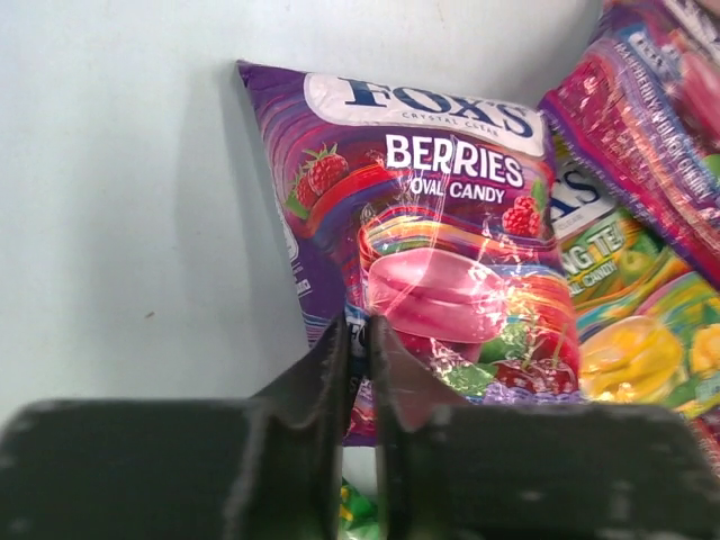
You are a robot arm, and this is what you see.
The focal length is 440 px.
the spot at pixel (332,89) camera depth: 6.1 in
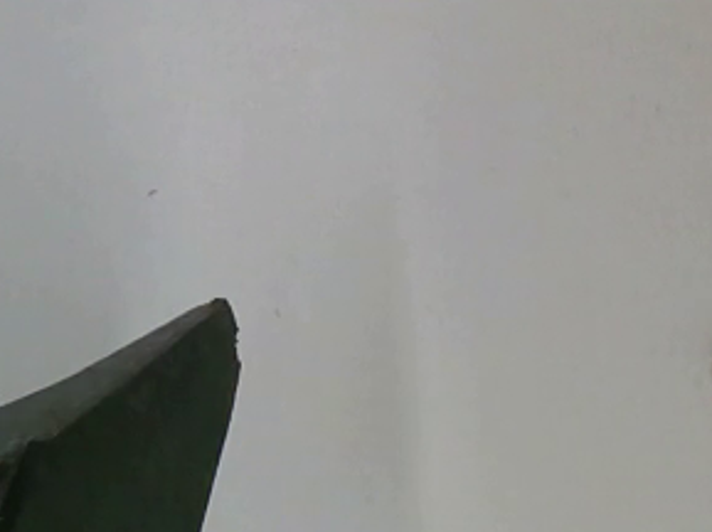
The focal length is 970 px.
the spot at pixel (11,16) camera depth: 13.0 in
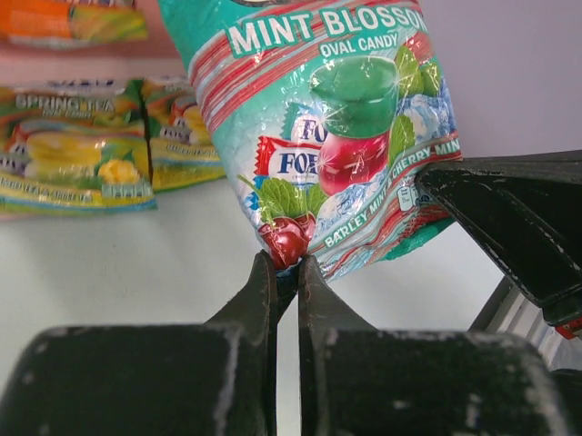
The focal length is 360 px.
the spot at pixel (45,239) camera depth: 12.1 in
